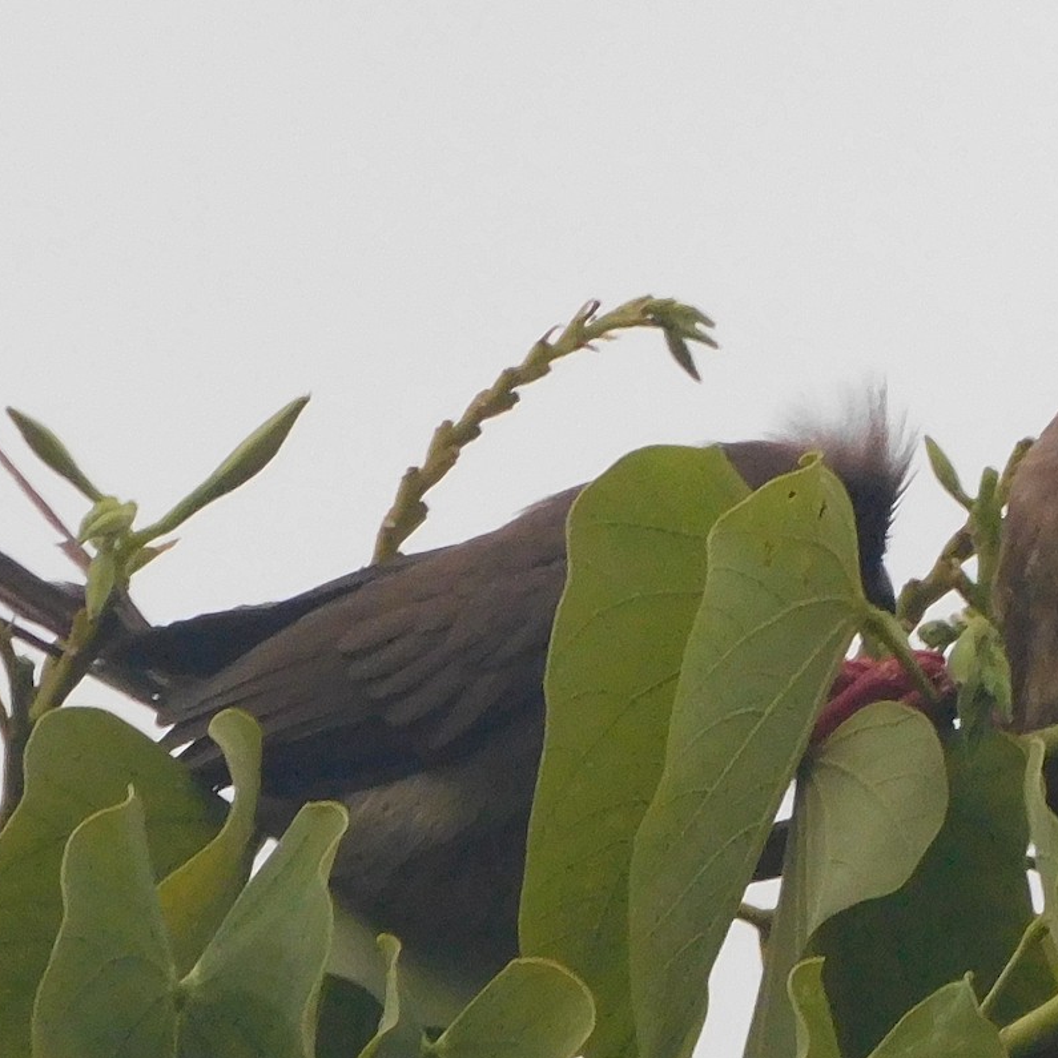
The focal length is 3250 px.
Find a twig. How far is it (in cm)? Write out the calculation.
Location: (523, 374)
Endpoints: (374, 544), (667, 298)
Apparent span = √((667 − 374)² + (544 − 298)²) = 383 px
Actual span ≈ 7.7 cm
Depth = focal length × actual span ÷ apparent span = 3250 × 7.7 ÷ 383 = 65.3 cm
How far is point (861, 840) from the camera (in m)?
0.545
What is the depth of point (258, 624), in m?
0.877
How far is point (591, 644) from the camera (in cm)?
54.7
